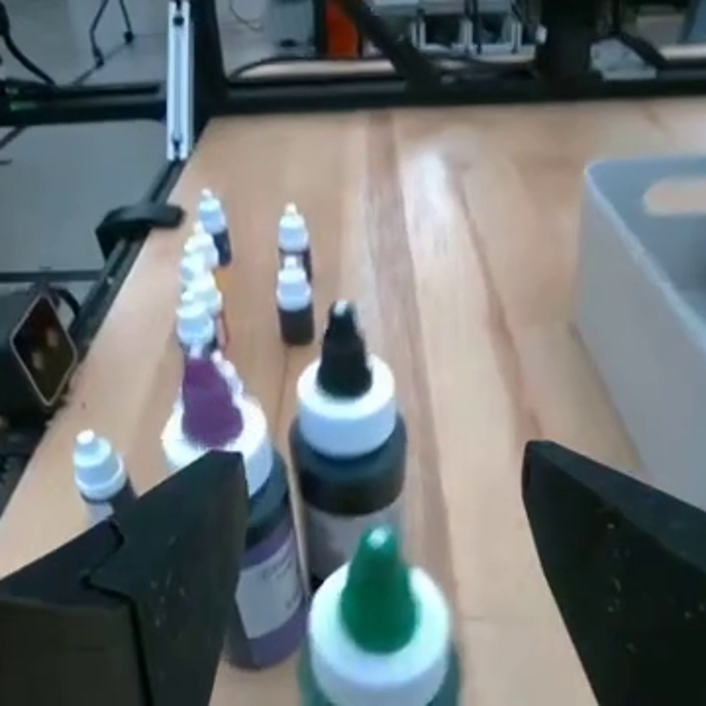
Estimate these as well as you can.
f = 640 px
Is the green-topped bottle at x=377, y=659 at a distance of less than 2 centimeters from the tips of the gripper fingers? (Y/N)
N
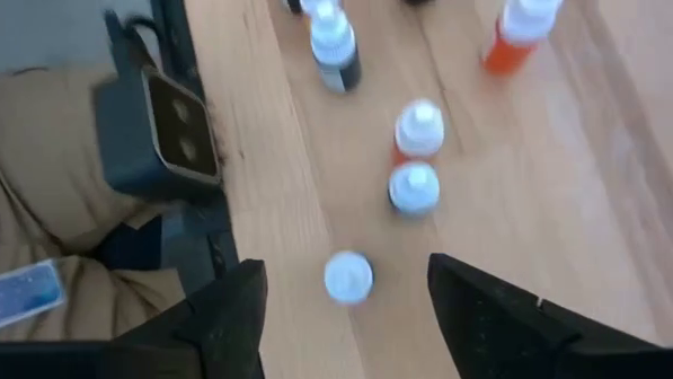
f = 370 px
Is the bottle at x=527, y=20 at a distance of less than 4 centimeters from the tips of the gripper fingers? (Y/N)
N
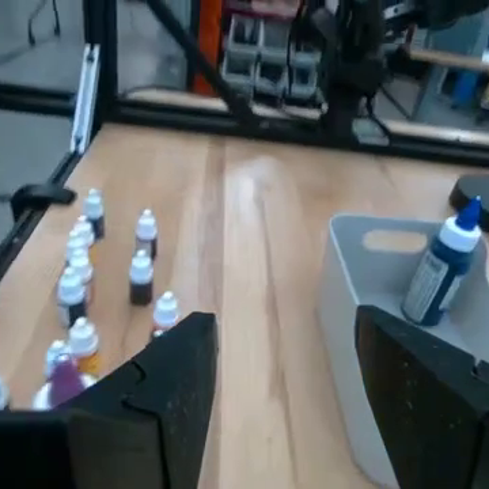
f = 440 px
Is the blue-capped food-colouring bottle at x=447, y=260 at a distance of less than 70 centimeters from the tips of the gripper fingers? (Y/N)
Y
